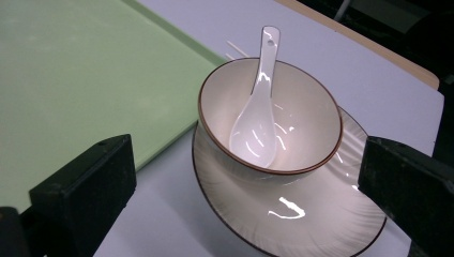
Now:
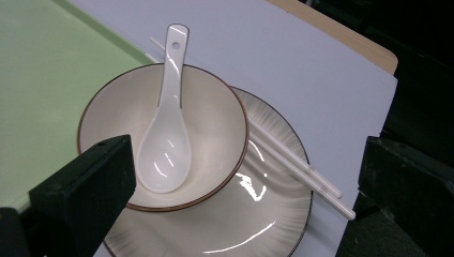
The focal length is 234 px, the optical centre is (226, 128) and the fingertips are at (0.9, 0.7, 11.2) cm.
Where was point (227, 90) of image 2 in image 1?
[317, 85]
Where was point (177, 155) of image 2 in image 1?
[265, 139]
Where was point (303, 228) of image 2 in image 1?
[382, 224]
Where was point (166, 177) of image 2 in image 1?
[257, 156]
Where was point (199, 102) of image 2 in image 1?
[287, 94]
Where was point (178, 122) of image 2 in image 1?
[267, 109]
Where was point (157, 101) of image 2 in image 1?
[251, 90]
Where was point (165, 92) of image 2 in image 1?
[259, 82]
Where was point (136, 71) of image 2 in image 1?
[236, 62]
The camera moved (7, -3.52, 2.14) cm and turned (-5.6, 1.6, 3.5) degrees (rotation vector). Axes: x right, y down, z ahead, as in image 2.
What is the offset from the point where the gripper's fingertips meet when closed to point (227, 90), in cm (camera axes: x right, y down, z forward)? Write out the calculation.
Same point in image 1: (317, 85)
Lens distortion: small
With the camera's turn undone = (317, 85) rotated by (5.6, -1.6, -3.5) degrees = (308, 56)
Shift in x = 308 - 227 = 81 px
Pixels from centre = 308 - 226 = 82 px
Depth = (focal length * move right - pixels from centre * move ahead) / shift = (234 * 7 - 82 * 2.14) / 81 = (1638 - 175.48) / 81 = 1462.52 / 81 = 18.1 cm
Right of the camera = (x - centre x) * depth / focal length = (227 - 226) * 18.1 / 234 = 0.1 cm
Down from the camera = (y - centre y) * depth / focal length = (90 - 128) * 18.1 / 234 = -2.9 cm
Offset = (right, down, depth) - fingertips = (0.1, -2.9, 18.1) - (0.9, 0.7, 11.2) = (-0.8, -3.6, 6.9) cm
Between the fingers? no
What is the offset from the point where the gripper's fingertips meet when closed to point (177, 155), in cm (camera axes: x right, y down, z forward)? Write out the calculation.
Same point in image 1: (265, 139)
Lens distortion: small
With the camera's turn undone = (265, 139) rotated by (5.6, -1.6, -3.5) degrees = (258, 114)
Shift in x = 258 - 177 = 81 px
Pixels from centre = 258 - 226 = 32 px
Depth = (focal length * move right - pixels from centre * move ahead) / shift = (234 * 7 - 32 * 2.14) / 81 = (1638 - 68.48) / 81 = 1569.52 / 81 = 19.4 cm
Right of the camera = (x - centre x) * depth / focal length = (177 - 226) * 19.4 / 234 = -4.1 cm
Down from the camera = (y - centre y) * depth / focal length = (155 - 128) * 19.4 / 234 = 2.2 cm
Offset = (right, down, depth) - fingertips = (-4.1, 2.2, 19.4) - (0.9, 0.7, 11.2) = (-5.0, 1.5, 8.2) cm
Between the fingers? no
